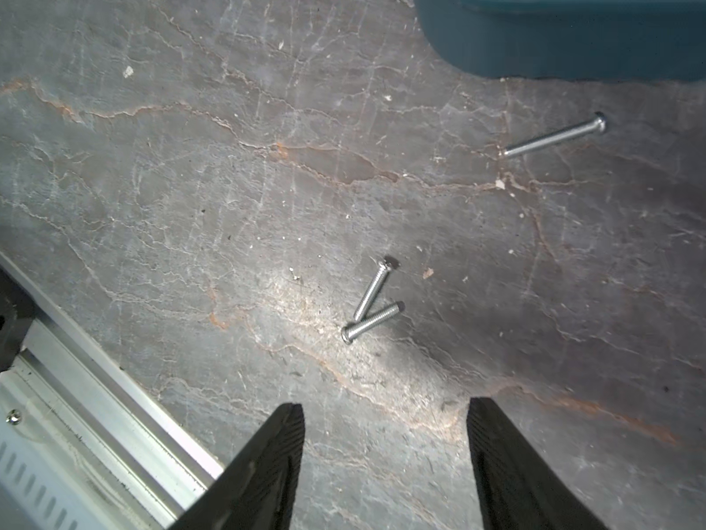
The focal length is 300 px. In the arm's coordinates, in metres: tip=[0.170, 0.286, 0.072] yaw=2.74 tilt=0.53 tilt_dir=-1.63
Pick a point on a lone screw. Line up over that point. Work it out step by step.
Lone screw: pixel (555, 136)
Spot straight below the gripper: (409, 364)
Offset right in the picture ~ 0.068 m
Offset up in the picture ~ 0.105 m
Picture right, in the arm's axes = (cos(yaw), sin(yaw)) = (cos(2.74), sin(2.74)) = (-0.920, 0.391)
Picture up, in the arm's axes = (-sin(yaw), cos(yaw)) = (-0.391, -0.920)
Move = offset right * picture right + offset up * picture up = 0.068 * (-0.920, 0.391) + 0.105 * (-0.391, -0.920) = (-0.104, -0.070) m
Goal = tip + move = (0.170, 0.286) + (-0.104, -0.070) = (0.066, 0.216) m
Distance to move = sqrt((-0.104)**2 + (-0.070)**2) = 0.125 m
Lined up already (within 0.02 m)? 0.125 >= 0.02, so no
